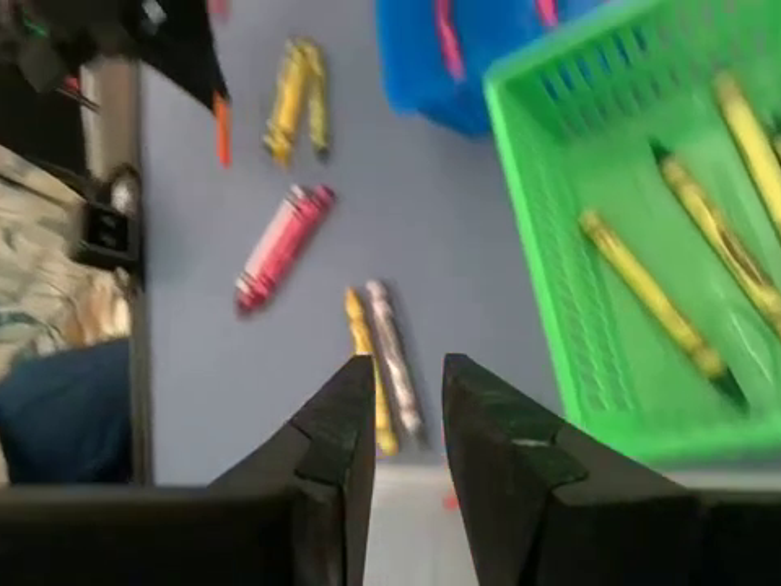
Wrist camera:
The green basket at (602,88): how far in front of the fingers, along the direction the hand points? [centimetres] Counting only the direction the gripper points, the green basket at (602,88) is ahead of the jaw tips by 13.3 centimetres.
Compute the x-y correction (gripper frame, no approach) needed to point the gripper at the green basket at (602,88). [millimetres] The alignment correction needed for the green basket at (602,88) in the gripper's own frame is 88 millimetres to the right and 58 millimetres up.
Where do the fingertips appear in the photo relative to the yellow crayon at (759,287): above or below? In the photo, the fingertips are below the yellow crayon at (759,287).
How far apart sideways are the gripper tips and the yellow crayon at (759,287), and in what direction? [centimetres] The lateral shift required before the jaws line up with the yellow crayon at (759,287) is 12.7 centimetres to the right.
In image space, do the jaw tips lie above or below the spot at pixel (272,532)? In the shot, the jaw tips are above the spot at pixel (272,532).
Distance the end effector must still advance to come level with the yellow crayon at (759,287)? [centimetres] The fingertips would come level with the yellow crayon at (759,287) after a forward move of 7.4 centimetres.
